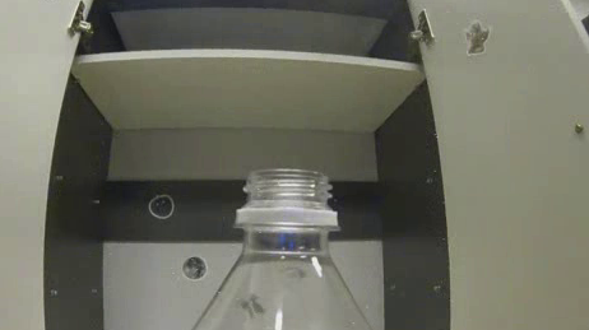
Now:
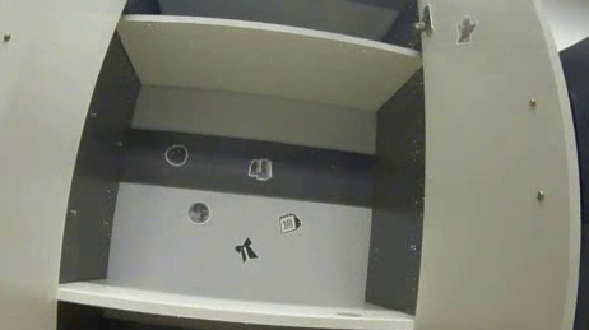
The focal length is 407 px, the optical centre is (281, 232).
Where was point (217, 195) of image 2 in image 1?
[212, 246]
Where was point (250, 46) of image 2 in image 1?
[227, 76]
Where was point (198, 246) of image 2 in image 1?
[199, 305]
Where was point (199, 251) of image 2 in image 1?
[201, 311]
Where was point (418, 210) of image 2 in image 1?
[440, 244]
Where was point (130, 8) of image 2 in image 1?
[85, 46]
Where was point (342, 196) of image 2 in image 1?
[348, 231]
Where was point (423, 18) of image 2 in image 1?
[420, 26]
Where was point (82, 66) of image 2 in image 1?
[35, 121]
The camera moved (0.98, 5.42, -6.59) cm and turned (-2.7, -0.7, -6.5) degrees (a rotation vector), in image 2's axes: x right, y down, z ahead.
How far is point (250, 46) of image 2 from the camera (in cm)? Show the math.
In image 1: (227, 76)
Lens distortion: too large to triangulate
Depth ≈ 55.5 cm
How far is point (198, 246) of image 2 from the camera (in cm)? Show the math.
In image 1: (199, 305)
Lens distortion: too large to triangulate
Depth ≈ 69.9 cm
